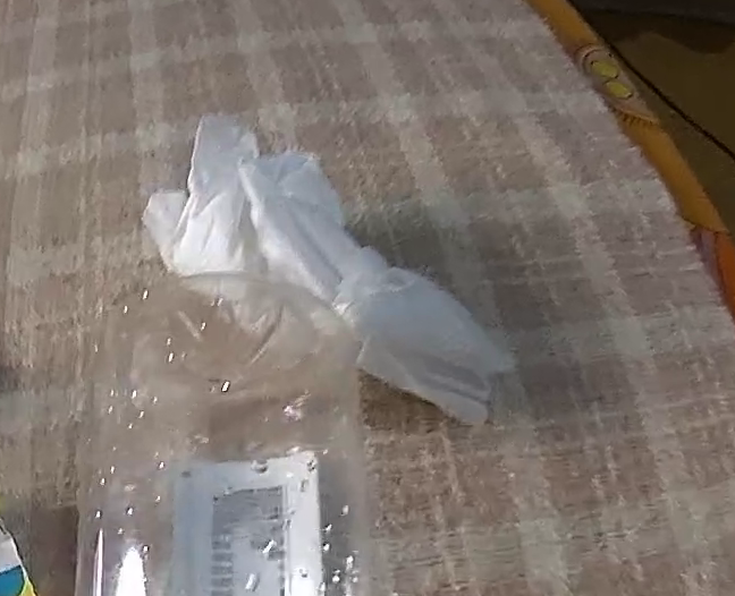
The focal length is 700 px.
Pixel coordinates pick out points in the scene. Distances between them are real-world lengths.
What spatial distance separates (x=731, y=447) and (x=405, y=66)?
164 millimetres

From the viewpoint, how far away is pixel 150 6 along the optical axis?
271mm

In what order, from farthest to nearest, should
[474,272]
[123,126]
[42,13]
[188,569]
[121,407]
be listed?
[42,13] > [123,126] > [474,272] > [121,407] > [188,569]

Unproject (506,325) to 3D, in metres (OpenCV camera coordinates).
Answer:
(0.037, 0.006, 0.182)

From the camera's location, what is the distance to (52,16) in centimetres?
27.0

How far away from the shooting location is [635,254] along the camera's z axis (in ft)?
0.66

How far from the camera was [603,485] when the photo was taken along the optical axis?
15.8 cm

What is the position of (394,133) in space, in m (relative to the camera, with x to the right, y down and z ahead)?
(0.010, -0.054, 0.224)

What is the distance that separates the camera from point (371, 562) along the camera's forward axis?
14.4 centimetres

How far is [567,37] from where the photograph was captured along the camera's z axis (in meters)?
0.28

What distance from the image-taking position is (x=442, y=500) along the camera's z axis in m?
0.15

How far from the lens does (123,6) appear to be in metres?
0.27

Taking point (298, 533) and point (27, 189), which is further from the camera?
point (27, 189)

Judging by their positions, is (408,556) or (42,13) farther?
(42,13)

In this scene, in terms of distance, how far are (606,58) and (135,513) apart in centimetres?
26.0

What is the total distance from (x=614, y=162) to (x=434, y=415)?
0.12 meters

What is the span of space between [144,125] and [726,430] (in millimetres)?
199

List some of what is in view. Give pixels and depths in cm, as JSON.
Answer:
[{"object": "crumpled white tissue", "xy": [297, 264], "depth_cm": 13.7}]
